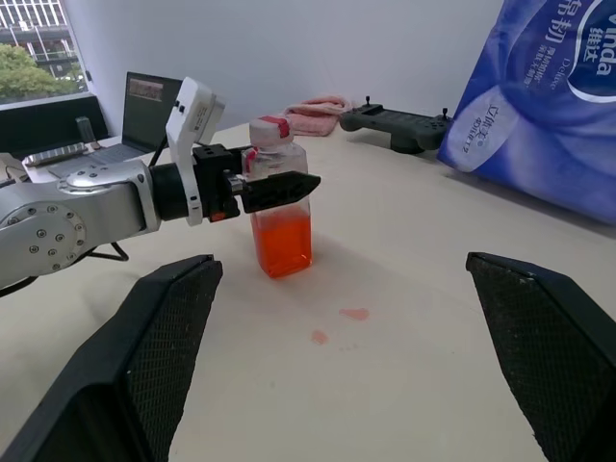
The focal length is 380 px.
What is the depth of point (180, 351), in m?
0.08
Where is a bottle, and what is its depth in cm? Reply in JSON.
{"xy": [281, 228], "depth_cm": 37.9}
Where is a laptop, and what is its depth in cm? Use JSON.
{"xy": [150, 95], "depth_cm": 100.0}
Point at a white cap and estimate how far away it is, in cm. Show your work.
Position in the image: (270, 130)
Endpoints: (250, 134), (290, 127)
Apparent span = √((290 − 250)² + (134 − 127)²) = 41 px
True span ≈ 3.6 cm
Depth = focal length × true span ÷ apparent span = 380 × 3.6 ÷ 41 = 33.4 cm
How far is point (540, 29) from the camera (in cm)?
45.8
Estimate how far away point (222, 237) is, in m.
0.47
